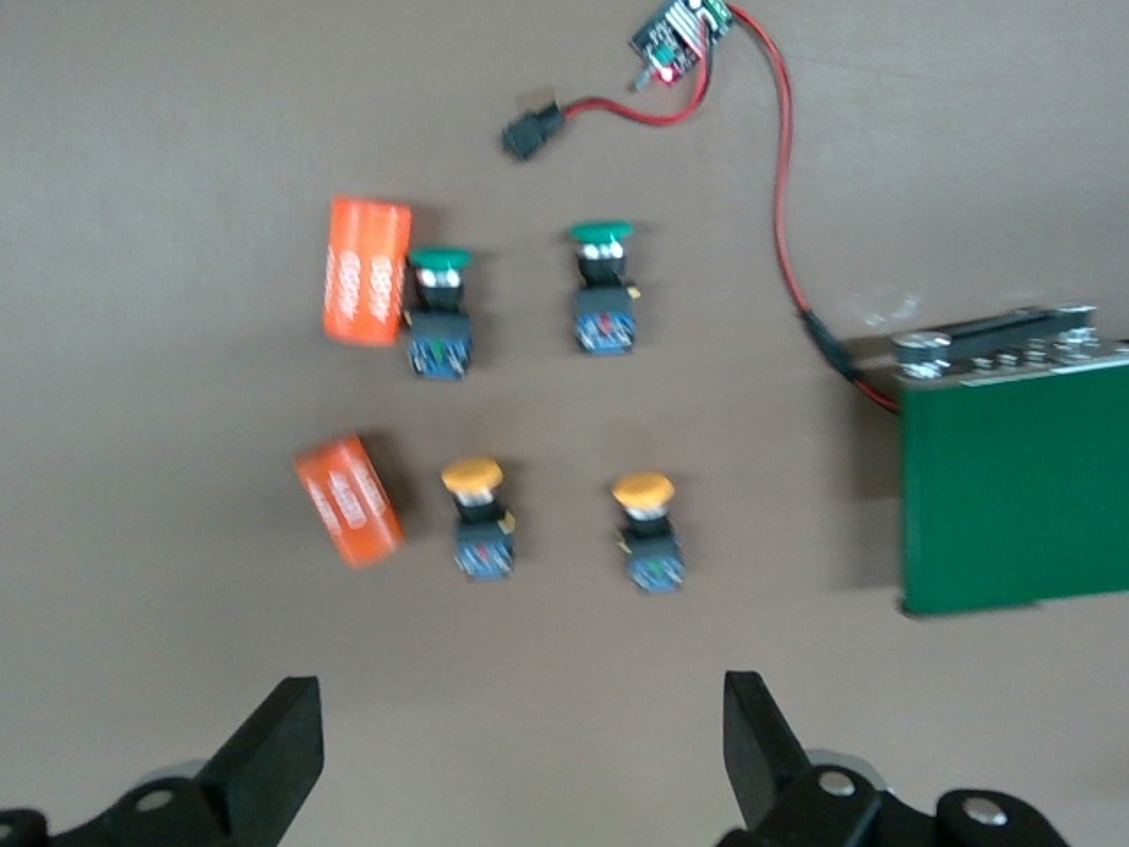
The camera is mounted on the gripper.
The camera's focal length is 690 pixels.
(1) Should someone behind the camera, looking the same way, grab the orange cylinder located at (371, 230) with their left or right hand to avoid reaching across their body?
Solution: left
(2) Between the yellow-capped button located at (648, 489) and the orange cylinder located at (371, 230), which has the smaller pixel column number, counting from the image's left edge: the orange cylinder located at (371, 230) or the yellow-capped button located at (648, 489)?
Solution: the orange cylinder
